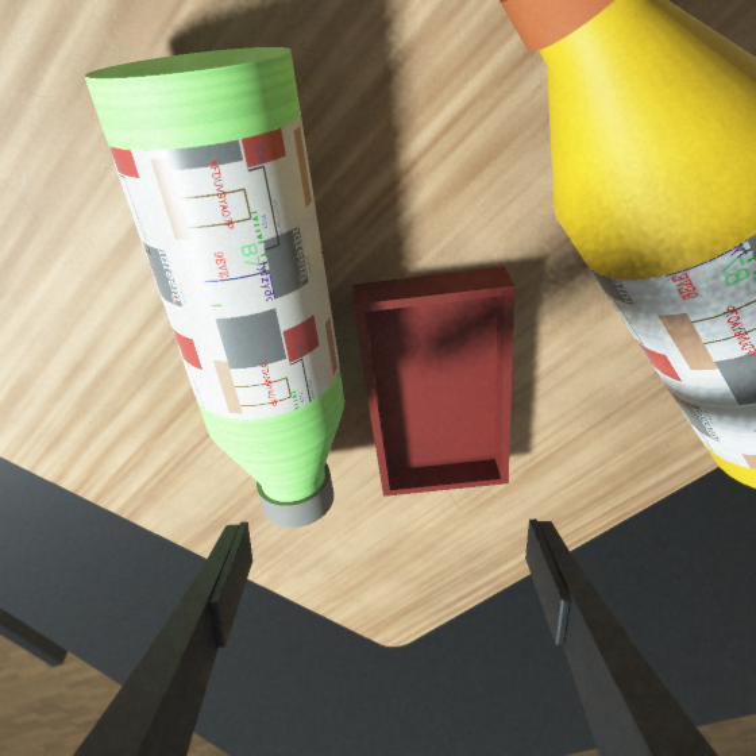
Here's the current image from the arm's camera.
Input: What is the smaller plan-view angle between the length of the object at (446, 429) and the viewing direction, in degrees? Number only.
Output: 4
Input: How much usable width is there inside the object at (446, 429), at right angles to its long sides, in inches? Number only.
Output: 1.9
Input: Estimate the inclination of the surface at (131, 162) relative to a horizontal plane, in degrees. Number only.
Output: 36
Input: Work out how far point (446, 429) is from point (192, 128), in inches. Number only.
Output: 6.2
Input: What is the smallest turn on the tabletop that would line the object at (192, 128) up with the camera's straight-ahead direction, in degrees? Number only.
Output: 2
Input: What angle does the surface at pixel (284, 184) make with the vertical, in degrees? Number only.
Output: 37
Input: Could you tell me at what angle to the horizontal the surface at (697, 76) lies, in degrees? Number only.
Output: 35
